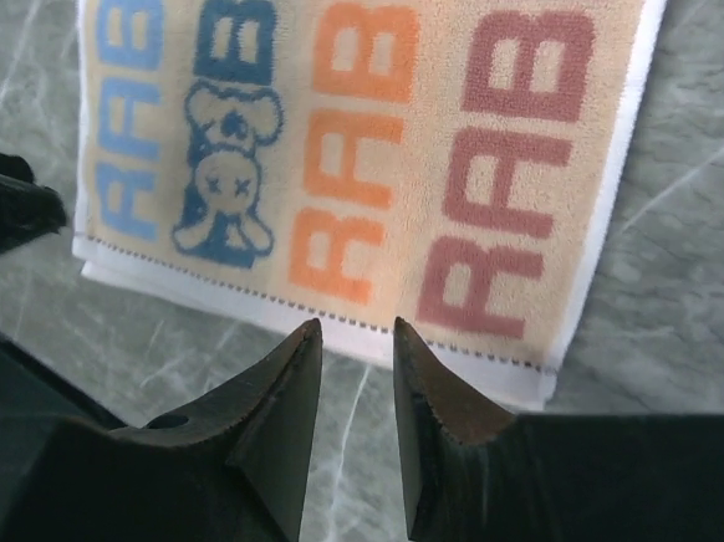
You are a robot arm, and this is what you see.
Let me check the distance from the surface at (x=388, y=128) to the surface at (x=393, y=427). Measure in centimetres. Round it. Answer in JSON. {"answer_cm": 13}
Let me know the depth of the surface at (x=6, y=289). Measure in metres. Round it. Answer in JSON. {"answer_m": 0.32}
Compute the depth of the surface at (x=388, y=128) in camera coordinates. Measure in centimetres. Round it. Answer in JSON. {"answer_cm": 19}
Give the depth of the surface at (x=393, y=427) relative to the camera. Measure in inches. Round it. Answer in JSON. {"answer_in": 9}
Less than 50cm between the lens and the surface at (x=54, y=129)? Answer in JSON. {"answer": true}
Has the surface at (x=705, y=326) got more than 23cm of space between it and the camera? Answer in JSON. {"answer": false}
